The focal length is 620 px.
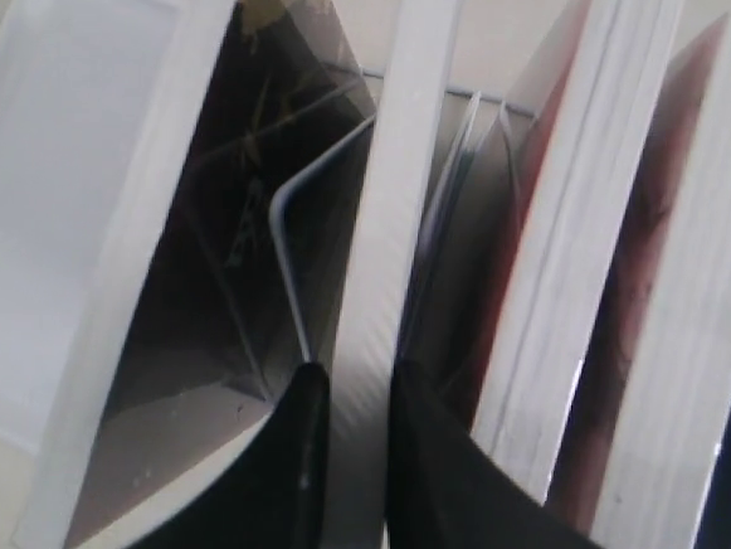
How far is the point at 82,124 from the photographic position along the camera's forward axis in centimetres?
35.7

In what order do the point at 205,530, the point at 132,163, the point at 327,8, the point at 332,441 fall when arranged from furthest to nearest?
the point at 327,8 > the point at 132,163 > the point at 332,441 > the point at 205,530

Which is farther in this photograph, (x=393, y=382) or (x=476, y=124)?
(x=476, y=124)

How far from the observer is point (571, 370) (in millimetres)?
115

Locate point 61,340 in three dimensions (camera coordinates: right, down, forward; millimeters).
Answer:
(-171, 37, 353)

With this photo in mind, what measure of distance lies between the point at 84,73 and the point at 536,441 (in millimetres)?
344

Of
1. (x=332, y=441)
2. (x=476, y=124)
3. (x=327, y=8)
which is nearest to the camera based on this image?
(x=332, y=441)

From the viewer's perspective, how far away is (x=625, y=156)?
0.115 metres

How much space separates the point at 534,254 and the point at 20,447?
34.1 cm

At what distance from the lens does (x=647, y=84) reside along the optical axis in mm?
114

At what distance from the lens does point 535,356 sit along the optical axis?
0.116 meters

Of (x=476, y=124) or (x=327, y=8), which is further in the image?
(x=476, y=124)

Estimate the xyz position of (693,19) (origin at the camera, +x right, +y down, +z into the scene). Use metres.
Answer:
(0.172, -0.133, 0.322)

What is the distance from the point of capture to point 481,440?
0.117 metres

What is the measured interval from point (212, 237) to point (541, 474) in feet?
0.294

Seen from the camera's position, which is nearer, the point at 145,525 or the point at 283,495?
the point at 283,495

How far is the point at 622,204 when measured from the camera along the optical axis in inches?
4.51

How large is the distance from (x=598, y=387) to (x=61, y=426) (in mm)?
106

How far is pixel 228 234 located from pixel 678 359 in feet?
0.345

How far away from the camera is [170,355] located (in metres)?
0.147

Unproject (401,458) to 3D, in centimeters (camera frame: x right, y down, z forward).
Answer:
(0.5, 2.8, 9.5)

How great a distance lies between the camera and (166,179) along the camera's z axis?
0.126 metres
